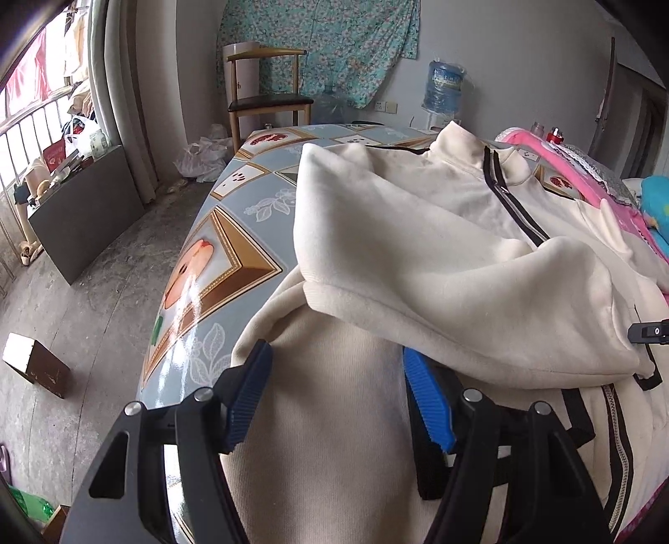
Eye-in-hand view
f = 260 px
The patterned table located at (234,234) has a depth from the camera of 197 millimeters.
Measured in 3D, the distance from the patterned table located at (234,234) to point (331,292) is 127 millimeters.
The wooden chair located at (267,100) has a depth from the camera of 1005 millimeters.
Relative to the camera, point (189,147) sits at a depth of 1133 millimeters.
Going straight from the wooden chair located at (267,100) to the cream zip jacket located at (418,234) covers 1265 millimeters.
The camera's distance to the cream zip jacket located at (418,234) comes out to 161 millimeters.
